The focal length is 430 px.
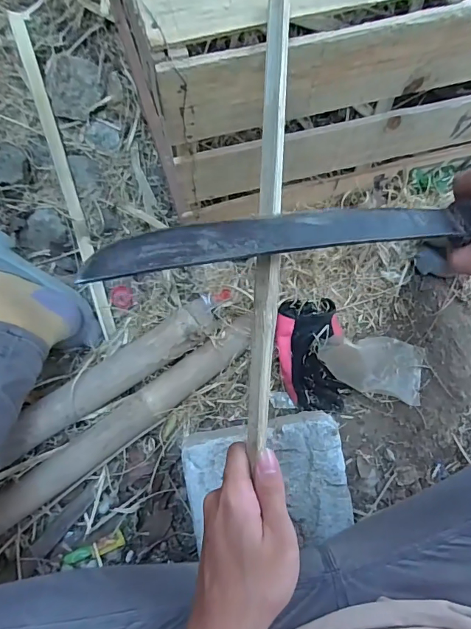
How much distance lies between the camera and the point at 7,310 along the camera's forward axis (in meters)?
0.562

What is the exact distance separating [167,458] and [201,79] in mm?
452

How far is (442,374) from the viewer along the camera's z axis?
63.4 centimetres

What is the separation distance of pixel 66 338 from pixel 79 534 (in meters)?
0.270

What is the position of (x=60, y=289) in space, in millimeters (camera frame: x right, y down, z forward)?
(-243, -30, 635)

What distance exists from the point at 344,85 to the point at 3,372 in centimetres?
45.5

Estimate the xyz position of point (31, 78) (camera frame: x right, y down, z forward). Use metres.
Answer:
(-0.290, -0.332, 0.695)

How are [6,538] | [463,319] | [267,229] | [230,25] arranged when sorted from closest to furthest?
[267,229] → [230,25] → [6,538] → [463,319]

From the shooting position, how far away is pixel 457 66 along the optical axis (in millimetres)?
429

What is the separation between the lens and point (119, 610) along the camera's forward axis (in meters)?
0.315

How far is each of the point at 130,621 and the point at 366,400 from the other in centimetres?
43.1

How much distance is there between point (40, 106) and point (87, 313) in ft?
1.022

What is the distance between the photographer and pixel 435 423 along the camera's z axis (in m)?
0.615

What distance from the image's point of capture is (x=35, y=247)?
0.670 meters

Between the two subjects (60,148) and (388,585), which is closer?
(388,585)

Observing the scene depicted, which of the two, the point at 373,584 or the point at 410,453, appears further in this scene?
the point at 410,453

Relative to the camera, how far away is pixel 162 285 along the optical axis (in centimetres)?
63.9

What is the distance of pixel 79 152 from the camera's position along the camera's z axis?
70.7cm

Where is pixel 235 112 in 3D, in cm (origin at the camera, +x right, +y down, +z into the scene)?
(0.3, -17.1, 39.7)

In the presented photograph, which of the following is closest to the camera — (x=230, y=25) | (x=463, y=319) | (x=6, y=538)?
(x=230, y=25)

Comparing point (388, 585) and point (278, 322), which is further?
point (278, 322)

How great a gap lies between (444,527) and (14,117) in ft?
2.557

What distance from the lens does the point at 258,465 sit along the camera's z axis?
299 mm
